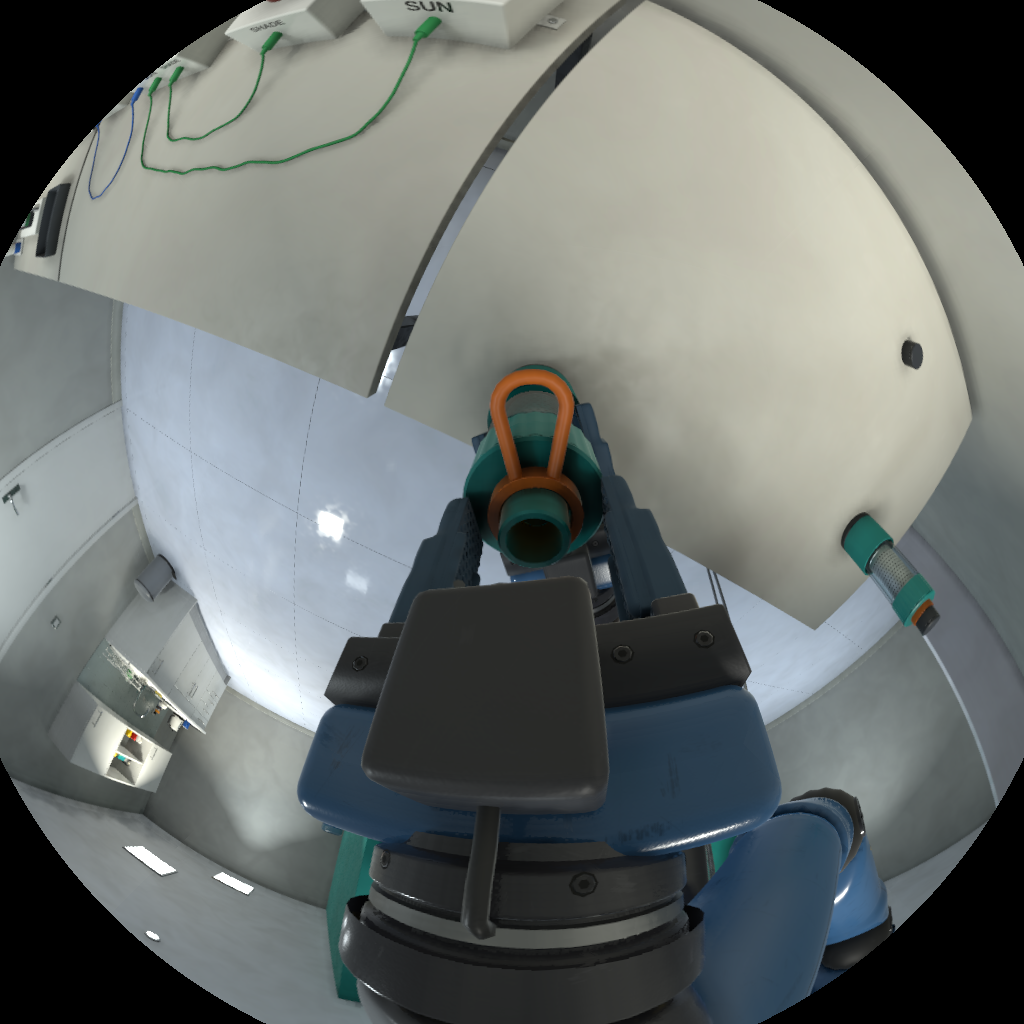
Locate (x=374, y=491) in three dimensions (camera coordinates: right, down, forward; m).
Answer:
(-0.568, -0.085, 1.336)

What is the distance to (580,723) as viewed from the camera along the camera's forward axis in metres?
0.034

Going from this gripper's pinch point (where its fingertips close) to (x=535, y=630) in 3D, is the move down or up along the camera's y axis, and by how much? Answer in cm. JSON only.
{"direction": "down", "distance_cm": 1.7}

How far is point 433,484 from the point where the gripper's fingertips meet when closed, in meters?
1.192

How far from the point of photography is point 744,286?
0.230m

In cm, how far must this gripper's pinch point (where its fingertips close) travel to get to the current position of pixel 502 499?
2.0

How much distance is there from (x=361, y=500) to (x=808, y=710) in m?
4.795

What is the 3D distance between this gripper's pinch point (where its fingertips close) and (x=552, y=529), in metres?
0.010

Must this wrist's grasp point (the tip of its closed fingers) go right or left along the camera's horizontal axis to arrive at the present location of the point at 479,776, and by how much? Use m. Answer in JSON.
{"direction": "left", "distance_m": 0.016}

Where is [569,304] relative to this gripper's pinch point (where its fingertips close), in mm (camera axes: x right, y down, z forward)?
(39, -187, 108)

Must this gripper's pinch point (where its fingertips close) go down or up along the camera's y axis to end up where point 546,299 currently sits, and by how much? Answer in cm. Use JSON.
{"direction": "up", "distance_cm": 19.0}

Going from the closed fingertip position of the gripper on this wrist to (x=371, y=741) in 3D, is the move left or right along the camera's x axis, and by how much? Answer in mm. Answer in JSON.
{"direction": "left", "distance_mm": 31}

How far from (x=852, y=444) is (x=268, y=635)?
323.7 centimetres

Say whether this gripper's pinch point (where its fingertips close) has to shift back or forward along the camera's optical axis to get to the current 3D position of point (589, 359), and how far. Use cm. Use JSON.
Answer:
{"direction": "forward", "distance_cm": 13.5}

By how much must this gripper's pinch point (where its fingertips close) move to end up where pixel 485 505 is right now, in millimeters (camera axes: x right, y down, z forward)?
(-25, -3, 4)

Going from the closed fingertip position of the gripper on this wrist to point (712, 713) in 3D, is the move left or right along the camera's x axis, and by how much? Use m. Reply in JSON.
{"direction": "right", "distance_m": 0.023}

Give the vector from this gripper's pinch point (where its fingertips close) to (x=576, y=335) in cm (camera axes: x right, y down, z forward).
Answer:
(4.7, -16.2, 12.4)

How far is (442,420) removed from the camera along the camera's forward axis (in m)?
0.336

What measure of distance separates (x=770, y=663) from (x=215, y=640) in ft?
17.019

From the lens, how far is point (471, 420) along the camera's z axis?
1.098 feet
